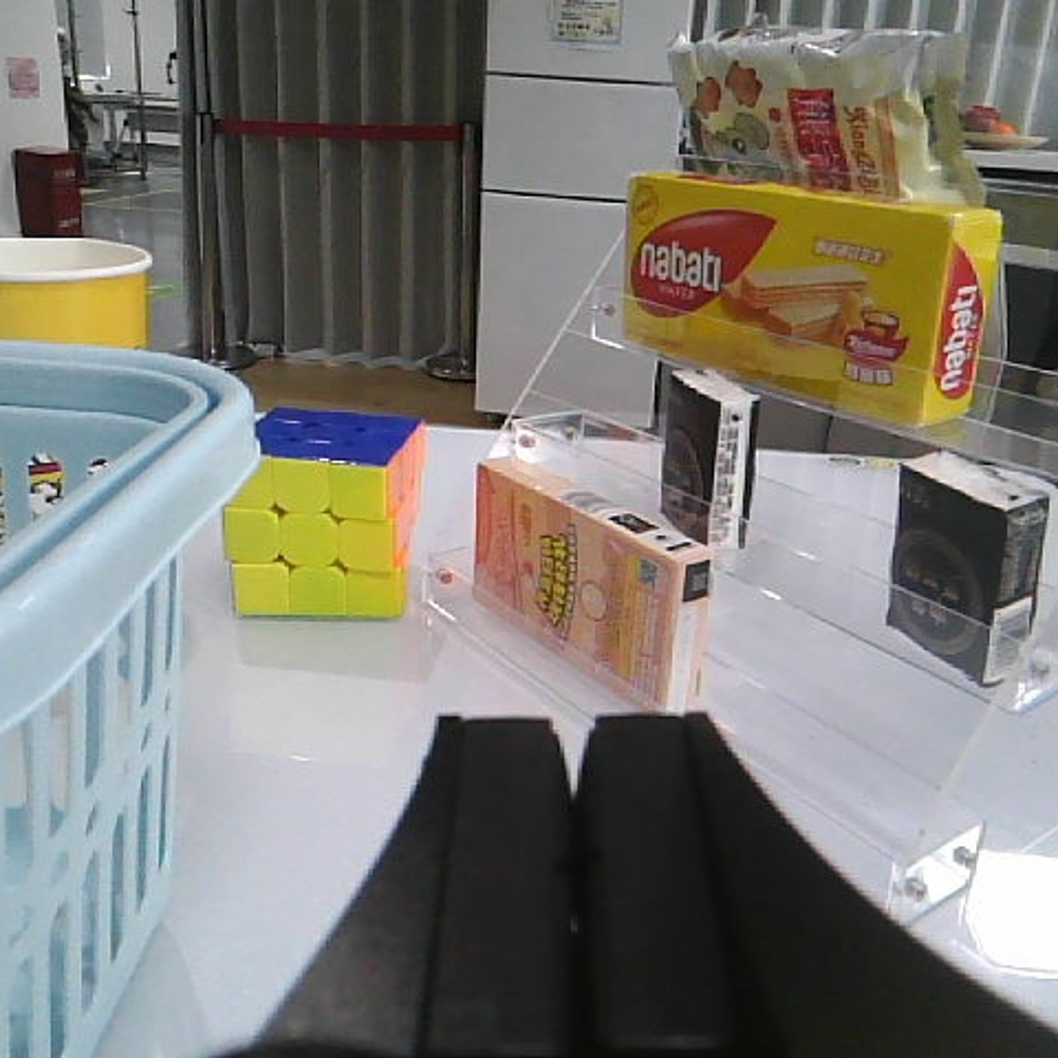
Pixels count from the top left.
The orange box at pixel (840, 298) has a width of 8.8 centimetres.
